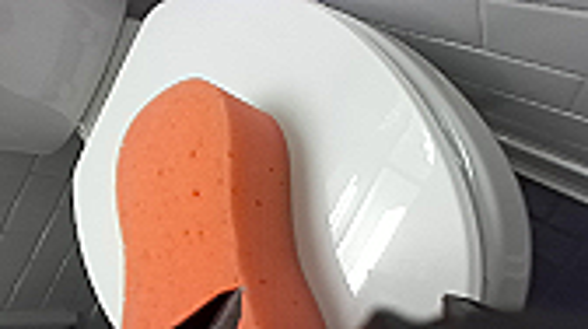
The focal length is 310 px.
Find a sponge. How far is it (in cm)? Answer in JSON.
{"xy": [201, 218], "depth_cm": 17.0}
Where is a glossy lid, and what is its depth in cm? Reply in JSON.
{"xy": [369, 131], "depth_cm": 19.3}
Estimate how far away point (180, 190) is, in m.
0.184
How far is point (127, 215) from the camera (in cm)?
20.9
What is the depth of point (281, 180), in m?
0.208
